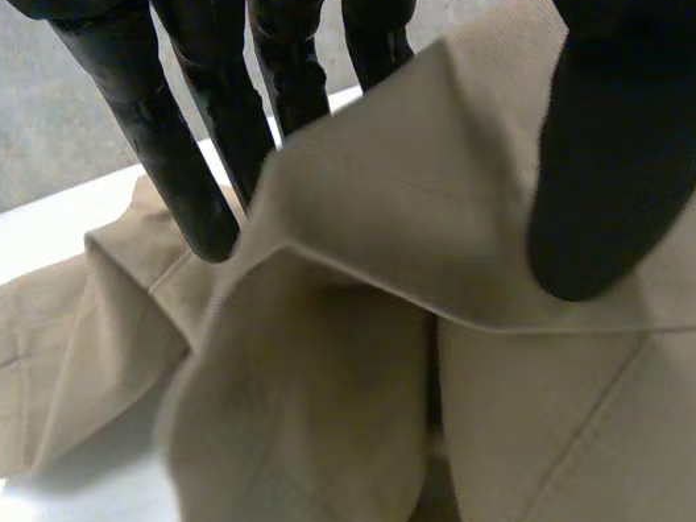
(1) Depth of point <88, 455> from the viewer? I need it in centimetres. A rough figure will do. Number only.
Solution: 24
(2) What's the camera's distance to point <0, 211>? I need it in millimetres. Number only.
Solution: 689
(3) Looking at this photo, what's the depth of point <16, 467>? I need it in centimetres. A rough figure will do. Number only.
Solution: 25
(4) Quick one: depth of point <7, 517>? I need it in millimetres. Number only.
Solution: 229
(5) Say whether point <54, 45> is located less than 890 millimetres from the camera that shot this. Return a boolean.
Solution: True
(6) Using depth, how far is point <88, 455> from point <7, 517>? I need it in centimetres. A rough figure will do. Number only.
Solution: 4
